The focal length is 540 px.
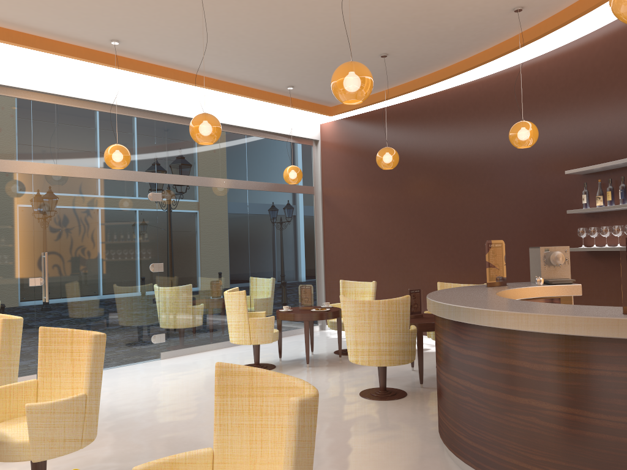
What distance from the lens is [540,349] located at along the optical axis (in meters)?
2.94

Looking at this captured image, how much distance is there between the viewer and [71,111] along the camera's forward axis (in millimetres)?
6909

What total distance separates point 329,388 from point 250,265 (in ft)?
11.5

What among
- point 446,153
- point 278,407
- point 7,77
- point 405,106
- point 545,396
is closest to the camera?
point 278,407

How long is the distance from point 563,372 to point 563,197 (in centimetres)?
413

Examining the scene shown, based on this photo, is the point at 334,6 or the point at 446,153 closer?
the point at 334,6

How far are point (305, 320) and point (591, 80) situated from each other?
4332 millimetres

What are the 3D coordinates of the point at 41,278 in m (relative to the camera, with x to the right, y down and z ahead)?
(-3.28, 0.53, 6.56)

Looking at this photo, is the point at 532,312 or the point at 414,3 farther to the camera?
the point at 414,3

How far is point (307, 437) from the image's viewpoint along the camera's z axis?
68.2 inches

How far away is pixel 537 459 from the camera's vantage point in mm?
2958

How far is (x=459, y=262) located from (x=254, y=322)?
319cm

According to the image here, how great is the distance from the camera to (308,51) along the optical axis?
6902 millimetres

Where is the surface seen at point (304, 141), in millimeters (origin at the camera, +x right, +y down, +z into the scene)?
(-172, -1703, 9836)

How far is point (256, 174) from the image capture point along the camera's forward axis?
9019mm

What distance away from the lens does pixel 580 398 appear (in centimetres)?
279

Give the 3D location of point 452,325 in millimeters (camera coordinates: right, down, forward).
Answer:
(916, 600, 3585)

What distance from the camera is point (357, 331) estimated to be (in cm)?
524

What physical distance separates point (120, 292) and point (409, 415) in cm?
433

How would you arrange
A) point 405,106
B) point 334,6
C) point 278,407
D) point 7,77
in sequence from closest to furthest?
point 278,407 < point 334,6 < point 7,77 < point 405,106

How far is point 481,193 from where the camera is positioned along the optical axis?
7566 mm

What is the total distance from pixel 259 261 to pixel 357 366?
2.91 metres
